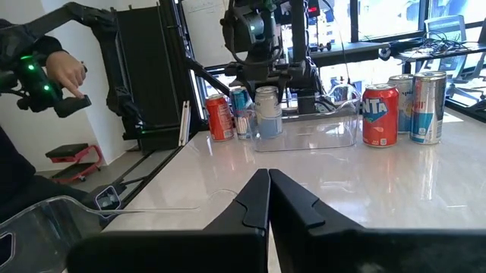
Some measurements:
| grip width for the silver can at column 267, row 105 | 6.0 cm |
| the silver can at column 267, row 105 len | 12.2 cm |
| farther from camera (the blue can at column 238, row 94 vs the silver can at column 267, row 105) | The blue can |
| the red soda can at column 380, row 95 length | 12.5 cm |
